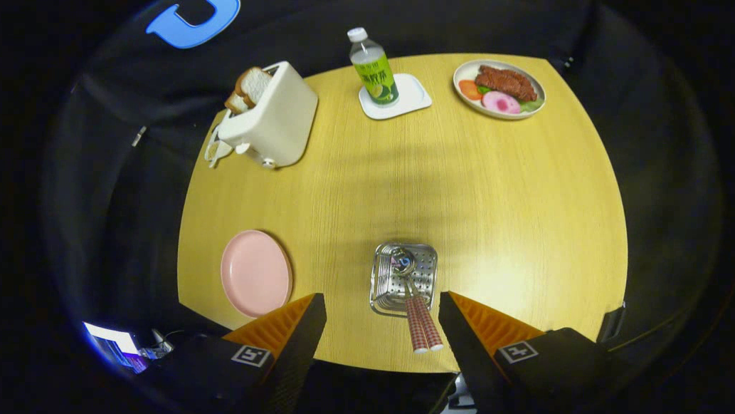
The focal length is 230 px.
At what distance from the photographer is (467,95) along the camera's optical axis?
0.372 metres

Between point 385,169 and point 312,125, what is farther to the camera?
point 312,125

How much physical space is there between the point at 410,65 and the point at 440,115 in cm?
21.7

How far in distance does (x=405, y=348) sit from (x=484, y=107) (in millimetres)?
493

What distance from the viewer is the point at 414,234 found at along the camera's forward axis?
1.138 feet

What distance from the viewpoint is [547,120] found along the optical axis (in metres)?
0.313

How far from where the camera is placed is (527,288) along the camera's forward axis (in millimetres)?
260

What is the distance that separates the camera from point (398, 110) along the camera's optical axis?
42.3cm

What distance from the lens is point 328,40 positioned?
1.594 ft

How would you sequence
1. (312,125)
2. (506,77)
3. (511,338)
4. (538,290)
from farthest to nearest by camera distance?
1. (312,125)
2. (506,77)
3. (538,290)
4. (511,338)

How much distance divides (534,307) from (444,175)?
280 mm

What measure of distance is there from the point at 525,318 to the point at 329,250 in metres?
0.342

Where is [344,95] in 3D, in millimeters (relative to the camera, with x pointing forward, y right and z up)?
(503, -61, 306)

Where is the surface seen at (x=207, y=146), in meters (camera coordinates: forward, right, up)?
(0.668, -0.578, 0.247)

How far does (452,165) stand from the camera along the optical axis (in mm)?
358

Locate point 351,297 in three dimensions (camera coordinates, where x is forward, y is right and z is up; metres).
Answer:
(0.352, -0.027, -0.168)

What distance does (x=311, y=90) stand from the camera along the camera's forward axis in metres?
0.485

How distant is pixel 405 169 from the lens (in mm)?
385

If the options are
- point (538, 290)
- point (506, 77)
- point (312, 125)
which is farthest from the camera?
point (312, 125)

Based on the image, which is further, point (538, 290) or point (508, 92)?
point (508, 92)

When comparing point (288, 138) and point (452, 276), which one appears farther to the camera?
point (288, 138)

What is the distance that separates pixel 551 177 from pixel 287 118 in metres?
0.488

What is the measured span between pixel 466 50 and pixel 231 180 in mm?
777
